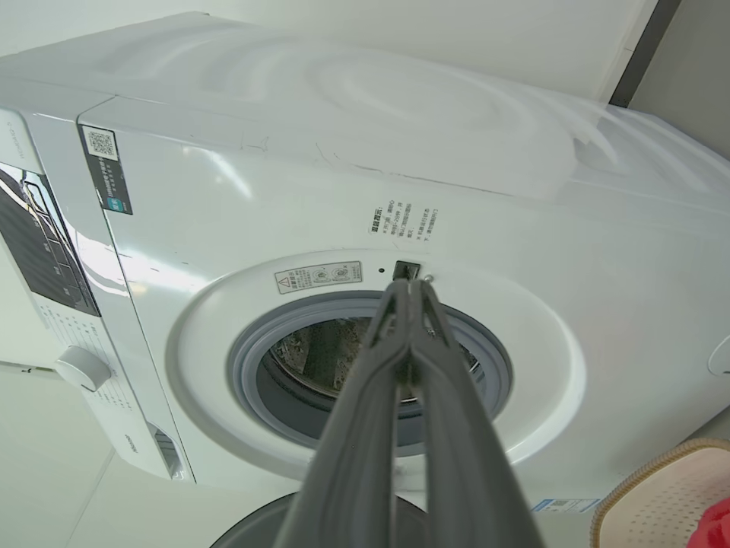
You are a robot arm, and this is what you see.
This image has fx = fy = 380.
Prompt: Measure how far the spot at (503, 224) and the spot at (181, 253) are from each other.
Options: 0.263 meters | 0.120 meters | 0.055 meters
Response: 0.263 meters

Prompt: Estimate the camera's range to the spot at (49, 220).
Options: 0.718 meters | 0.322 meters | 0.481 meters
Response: 0.322 meters

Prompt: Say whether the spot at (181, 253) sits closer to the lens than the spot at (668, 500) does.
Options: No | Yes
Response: Yes

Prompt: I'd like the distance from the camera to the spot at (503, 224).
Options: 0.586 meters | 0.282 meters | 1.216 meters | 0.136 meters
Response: 0.282 meters

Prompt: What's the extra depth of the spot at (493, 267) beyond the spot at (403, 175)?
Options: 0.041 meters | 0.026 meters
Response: 0.041 meters

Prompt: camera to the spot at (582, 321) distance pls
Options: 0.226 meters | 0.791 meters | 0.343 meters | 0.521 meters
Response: 0.343 meters

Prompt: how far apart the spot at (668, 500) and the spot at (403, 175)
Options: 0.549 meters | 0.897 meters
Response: 0.549 meters

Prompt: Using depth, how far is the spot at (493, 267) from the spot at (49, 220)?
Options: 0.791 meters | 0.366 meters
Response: 0.366 meters

